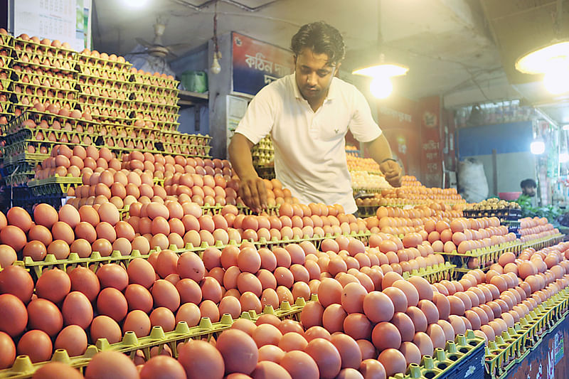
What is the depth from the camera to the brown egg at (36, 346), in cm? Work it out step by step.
Edges: (17, 346), (52, 346)
True span across the view ≈ 10.0 cm
Span in the image = 52 − 17 = 35 px
Focal length ≈ 440 px
Depth = focal length × true span / span in the image = 440 × 10.0 / 35 = 125.7 cm
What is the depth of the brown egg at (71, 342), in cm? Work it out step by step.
Edges: (54, 341), (87, 341)
True span across the view ≈ 9.5 cm
Span in the image = 87 − 54 = 33 px
Depth = focal length × true span / span in the image = 440 × 9.5 / 33 = 126.7 cm
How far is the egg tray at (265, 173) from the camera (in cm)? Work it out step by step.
Edges: (256, 172), (275, 172)
True span across the view ≈ 19.3 cm
Span in the image = 275 − 256 = 19 px
Depth = focal length × true span / span in the image = 440 × 19.3 / 19 = 446.9 cm
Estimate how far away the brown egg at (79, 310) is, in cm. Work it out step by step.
Edges: (79, 291), (79, 326)
True span across the view ≈ 10.8 cm
Span in the image = 326 − 291 = 35 px
Depth = focal length × true span / span in the image = 440 × 10.8 / 35 = 135.8 cm
